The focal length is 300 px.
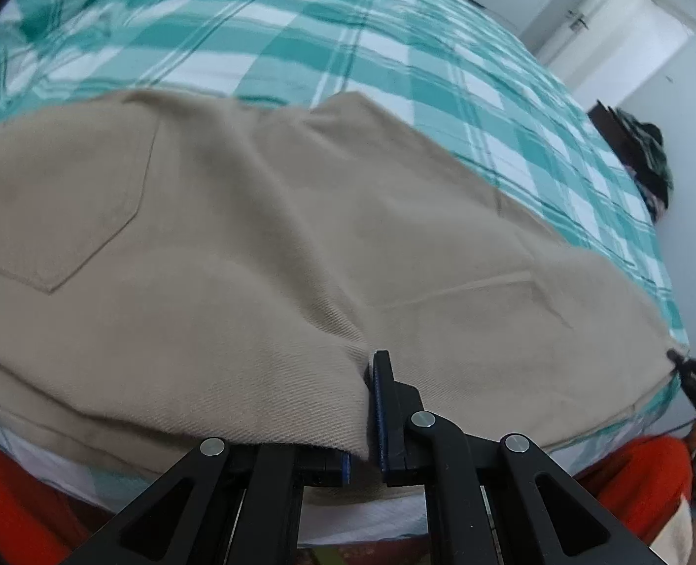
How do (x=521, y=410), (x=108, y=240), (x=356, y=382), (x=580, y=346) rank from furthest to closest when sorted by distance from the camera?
1. (x=580, y=346)
2. (x=521, y=410)
3. (x=108, y=240)
4. (x=356, y=382)

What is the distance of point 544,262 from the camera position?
0.726 ft

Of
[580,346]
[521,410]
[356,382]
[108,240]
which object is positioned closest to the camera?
[356,382]

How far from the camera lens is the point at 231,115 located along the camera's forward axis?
7.32 inches

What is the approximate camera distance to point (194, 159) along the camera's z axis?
0.530 feet

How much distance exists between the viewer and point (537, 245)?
23.5cm

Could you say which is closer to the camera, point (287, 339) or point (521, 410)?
point (287, 339)

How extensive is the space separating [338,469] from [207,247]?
11.8cm

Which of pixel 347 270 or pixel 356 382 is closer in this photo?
pixel 356 382

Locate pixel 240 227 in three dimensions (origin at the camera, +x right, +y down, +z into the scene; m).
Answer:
(-0.055, -0.028, 0.149)

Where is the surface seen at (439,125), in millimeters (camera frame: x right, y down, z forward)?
(95, -167, 281)

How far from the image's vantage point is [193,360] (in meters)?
0.105

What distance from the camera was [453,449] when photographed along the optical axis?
65 mm

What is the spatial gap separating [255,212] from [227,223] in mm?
16

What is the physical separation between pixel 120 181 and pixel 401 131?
20.7 centimetres

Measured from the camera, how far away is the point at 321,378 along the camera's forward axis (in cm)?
10.2

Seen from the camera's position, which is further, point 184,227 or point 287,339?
point 184,227

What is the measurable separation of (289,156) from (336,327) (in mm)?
113

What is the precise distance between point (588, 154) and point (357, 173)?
2.170ft

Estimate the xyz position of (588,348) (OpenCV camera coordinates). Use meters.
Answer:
(0.209, 0.058, 0.200)

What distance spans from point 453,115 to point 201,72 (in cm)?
27.8

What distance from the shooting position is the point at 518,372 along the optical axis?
0.557ft

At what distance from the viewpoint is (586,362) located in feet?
0.632
